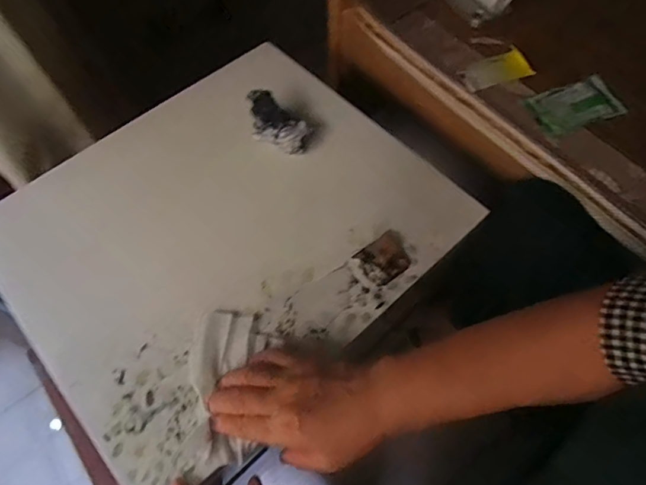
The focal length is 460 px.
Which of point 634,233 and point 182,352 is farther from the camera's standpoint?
point 634,233

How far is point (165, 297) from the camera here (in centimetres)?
47.6

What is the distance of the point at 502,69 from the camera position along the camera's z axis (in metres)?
0.61

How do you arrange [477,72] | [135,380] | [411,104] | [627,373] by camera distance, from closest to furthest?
1. [627,373]
2. [135,380]
3. [477,72]
4. [411,104]

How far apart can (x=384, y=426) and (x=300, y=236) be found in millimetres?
225

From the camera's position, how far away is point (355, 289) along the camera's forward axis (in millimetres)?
469

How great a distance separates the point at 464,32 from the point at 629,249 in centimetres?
35.6

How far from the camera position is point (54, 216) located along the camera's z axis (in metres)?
0.52

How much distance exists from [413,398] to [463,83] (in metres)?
0.43

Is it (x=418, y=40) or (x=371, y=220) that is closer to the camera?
(x=371, y=220)

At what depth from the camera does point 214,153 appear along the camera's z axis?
1.861ft

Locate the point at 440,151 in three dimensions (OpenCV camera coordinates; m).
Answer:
(0.178, -0.139, 0.704)

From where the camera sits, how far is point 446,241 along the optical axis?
0.49 meters

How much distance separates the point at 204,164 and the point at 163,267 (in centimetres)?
14.2

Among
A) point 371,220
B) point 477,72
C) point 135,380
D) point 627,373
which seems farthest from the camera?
point 477,72

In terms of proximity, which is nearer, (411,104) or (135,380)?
(135,380)

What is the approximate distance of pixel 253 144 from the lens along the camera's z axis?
56.4 cm

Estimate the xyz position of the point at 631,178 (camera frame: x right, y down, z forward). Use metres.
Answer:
(0.352, -0.073, 0.527)

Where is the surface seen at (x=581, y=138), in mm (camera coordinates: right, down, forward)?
(308, -124, 551)

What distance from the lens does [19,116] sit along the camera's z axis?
530 millimetres

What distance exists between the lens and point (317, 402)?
1.205ft

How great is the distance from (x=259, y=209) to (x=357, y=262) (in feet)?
0.43

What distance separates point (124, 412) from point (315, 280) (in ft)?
0.70
